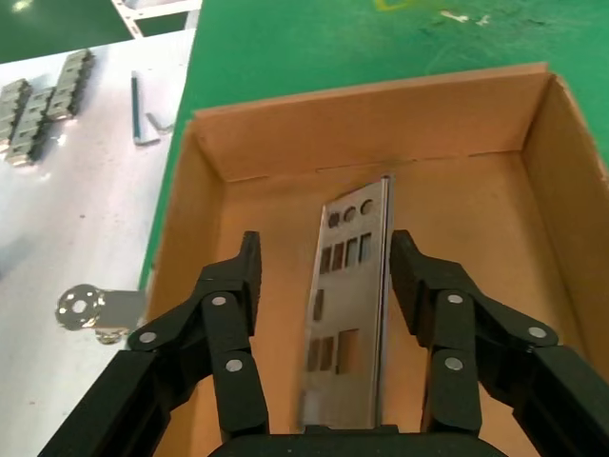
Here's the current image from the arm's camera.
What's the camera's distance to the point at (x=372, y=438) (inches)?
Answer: 2.7 inches.
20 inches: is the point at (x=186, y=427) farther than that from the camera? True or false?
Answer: False.
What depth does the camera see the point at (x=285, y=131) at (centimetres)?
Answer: 22.2 centimetres.
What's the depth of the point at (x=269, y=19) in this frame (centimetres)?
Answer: 33.4 centimetres.
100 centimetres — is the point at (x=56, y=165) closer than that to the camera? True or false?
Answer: True.
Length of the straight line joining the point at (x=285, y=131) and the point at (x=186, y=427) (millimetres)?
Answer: 152 millimetres.
